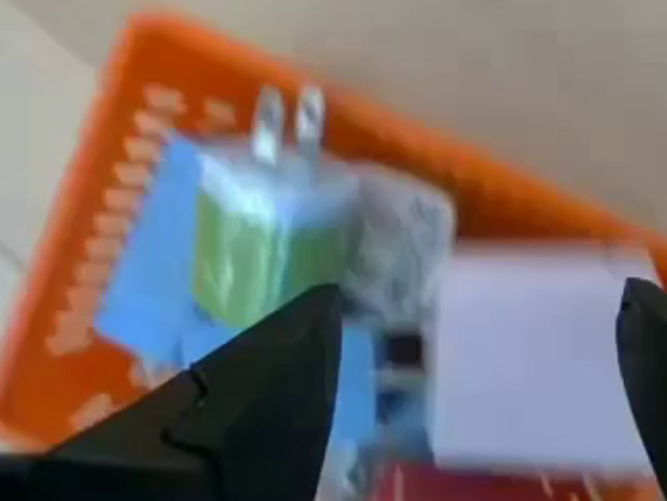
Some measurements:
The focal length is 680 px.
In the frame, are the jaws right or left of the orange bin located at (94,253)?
right

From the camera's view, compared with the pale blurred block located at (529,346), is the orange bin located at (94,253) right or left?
left

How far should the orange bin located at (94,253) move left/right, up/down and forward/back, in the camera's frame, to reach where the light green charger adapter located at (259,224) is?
right: 4.8 cm; up: 0.8 cm; back: 2.8 cm

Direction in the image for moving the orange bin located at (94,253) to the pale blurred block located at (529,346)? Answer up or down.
down

